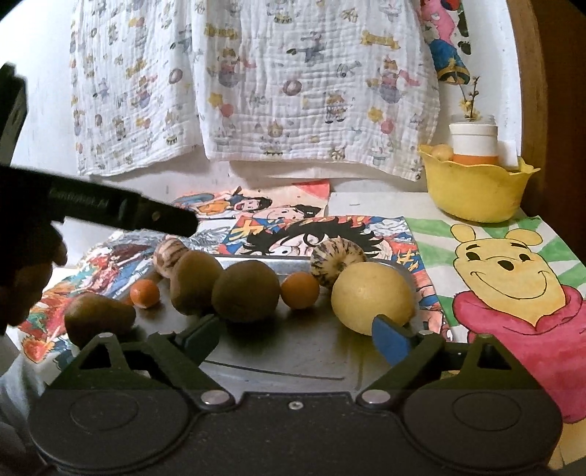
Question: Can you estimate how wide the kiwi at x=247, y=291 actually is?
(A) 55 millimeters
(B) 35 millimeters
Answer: A

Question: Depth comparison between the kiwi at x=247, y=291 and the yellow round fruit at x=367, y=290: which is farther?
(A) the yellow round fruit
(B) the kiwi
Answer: B

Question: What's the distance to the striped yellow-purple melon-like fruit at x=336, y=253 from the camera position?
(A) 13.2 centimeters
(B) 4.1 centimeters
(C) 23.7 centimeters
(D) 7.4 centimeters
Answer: C

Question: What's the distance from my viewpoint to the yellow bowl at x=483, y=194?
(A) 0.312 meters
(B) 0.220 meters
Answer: A

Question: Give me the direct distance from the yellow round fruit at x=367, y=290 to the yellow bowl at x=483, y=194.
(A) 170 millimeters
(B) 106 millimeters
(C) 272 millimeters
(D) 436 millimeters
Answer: C

